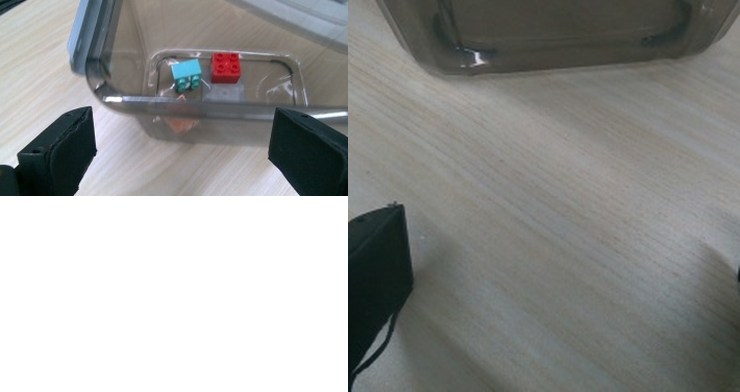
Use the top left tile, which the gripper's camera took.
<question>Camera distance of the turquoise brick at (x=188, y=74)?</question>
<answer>I'd say 25.3 cm.</answer>
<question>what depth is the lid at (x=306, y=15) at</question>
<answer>Close to 31.2 cm.</answer>
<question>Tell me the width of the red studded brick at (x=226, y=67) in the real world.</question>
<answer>It's about 3.3 cm across.</answer>
